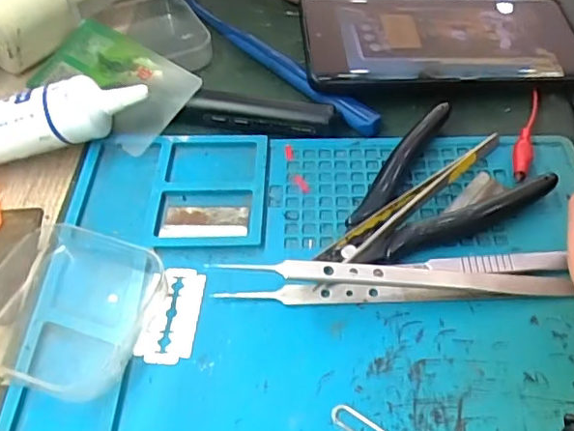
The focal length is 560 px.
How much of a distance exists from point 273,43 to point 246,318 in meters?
0.193

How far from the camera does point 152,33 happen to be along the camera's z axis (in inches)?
14.54

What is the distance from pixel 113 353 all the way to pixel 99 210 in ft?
0.254

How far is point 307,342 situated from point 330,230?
0.057 metres

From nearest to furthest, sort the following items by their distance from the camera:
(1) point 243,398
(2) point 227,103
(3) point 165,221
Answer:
(1) point 243,398 < (3) point 165,221 < (2) point 227,103

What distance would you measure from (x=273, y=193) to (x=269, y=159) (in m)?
0.021

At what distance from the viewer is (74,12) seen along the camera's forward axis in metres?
0.332

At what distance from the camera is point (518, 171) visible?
0.260m

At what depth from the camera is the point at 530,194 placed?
248 mm

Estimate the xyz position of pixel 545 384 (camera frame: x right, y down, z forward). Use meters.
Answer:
(0.099, 0.065, 0.205)

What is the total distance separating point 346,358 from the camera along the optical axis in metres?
0.218

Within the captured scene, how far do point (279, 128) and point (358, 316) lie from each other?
0.113 meters

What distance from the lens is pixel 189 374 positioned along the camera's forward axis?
0.219 metres

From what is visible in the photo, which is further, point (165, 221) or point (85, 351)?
point (165, 221)

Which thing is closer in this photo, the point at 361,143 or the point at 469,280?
the point at 469,280

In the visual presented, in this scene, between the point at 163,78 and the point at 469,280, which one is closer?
the point at 469,280

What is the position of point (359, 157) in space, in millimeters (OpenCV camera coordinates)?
(38, -30, 285)

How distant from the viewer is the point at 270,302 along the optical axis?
23.4 centimetres

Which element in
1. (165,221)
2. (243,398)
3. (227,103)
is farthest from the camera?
(227,103)

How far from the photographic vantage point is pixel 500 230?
0.250 meters

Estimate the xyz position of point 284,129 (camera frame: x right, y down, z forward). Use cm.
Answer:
(-0.1, -4.5, 29.3)

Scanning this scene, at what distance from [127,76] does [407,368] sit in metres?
0.210

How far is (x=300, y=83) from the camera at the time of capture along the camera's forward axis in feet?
1.042
